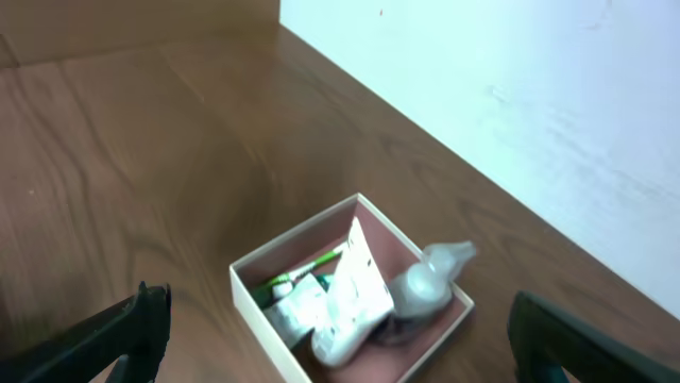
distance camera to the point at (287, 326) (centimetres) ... 38
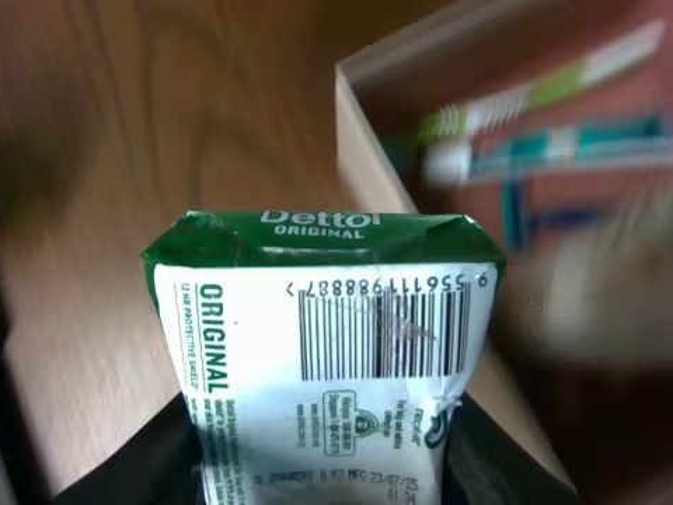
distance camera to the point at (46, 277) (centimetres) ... 27
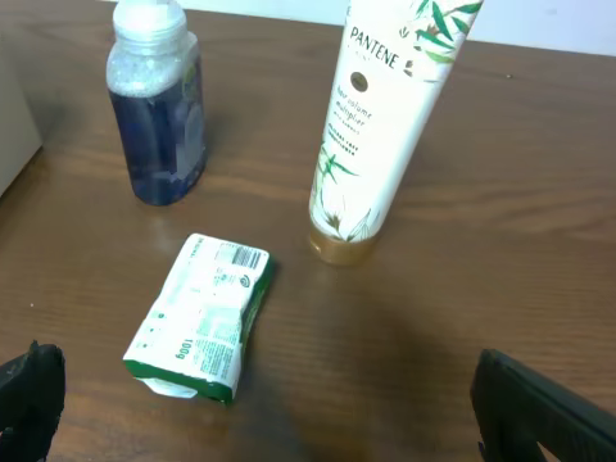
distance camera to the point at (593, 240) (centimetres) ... 33
